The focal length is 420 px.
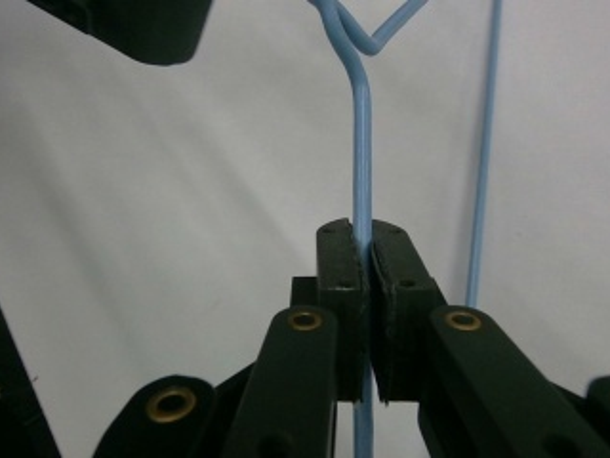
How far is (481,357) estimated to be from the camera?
2.38 inches

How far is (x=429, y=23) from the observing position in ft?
0.749

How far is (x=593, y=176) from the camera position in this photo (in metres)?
0.186

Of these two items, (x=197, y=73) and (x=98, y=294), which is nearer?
(x=98, y=294)

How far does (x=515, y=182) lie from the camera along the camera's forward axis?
0.186 metres

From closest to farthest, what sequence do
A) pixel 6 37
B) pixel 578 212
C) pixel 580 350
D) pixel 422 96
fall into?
pixel 580 350
pixel 578 212
pixel 422 96
pixel 6 37

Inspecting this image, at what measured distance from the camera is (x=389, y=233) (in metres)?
0.098

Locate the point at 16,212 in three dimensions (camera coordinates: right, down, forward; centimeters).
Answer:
(-12.8, -0.7, 18.9)

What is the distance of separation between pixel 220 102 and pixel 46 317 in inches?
4.87

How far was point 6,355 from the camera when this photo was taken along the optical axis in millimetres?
268

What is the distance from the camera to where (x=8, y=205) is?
0.625 ft

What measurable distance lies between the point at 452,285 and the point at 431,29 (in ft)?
0.480

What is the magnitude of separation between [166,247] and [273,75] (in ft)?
0.342

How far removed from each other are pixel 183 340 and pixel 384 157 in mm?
118

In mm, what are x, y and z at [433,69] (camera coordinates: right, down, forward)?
(68, -84, 215)

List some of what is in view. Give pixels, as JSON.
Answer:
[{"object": "straight blue wire", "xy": [361, 144]}]

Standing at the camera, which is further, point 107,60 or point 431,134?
point 107,60

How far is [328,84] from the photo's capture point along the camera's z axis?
0.213 meters
